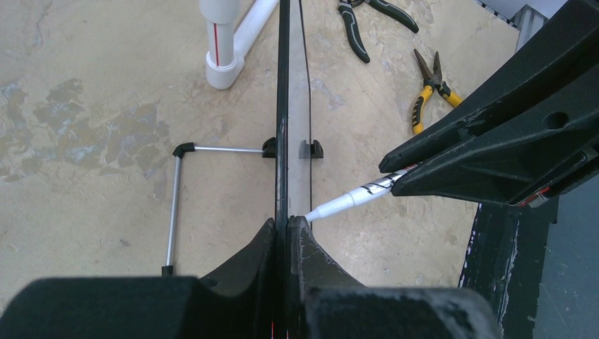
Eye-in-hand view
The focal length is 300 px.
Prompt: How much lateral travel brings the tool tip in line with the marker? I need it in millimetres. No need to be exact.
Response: 48 right

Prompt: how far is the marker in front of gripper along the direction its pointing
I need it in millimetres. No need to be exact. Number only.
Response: 26

